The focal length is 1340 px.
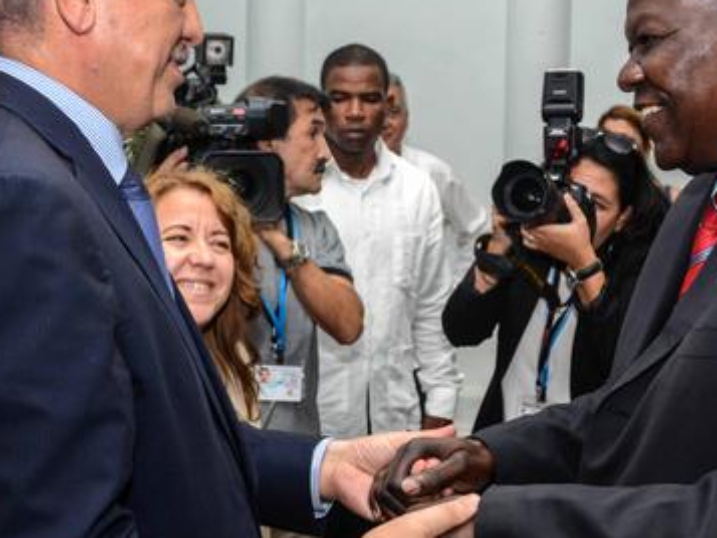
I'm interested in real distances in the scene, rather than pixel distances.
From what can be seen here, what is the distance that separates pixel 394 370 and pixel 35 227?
3097mm

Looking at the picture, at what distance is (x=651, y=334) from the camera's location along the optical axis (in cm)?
180

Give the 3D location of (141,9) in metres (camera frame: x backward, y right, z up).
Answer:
(-1.43, -0.23, 0.28)

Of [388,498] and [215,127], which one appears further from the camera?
[215,127]

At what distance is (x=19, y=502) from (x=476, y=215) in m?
4.46

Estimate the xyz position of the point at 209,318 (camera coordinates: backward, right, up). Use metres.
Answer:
(-2.78, -0.31, -0.10)

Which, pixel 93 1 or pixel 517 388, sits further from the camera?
pixel 517 388

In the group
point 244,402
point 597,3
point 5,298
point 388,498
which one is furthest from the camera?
point 597,3

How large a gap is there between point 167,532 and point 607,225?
2192 mm

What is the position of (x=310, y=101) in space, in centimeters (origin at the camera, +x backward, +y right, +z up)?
(-370, -13, 46)

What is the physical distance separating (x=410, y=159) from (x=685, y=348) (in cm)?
396

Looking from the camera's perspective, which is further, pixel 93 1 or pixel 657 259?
pixel 657 259

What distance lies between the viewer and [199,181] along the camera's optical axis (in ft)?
9.30

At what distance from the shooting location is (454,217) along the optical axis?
545 centimetres

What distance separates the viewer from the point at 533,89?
622 cm

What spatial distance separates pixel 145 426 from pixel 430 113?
524 cm

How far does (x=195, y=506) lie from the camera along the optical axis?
1.36m

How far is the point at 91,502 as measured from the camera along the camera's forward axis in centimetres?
120

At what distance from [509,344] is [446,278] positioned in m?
1.03

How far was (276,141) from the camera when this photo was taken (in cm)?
355

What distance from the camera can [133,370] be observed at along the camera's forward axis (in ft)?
4.25

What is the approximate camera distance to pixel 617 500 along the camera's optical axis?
59.0 inches

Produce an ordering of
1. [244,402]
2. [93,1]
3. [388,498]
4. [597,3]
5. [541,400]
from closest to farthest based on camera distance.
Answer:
[93,1]
[388,498]
[244,402]
[541,400]
[597,3]
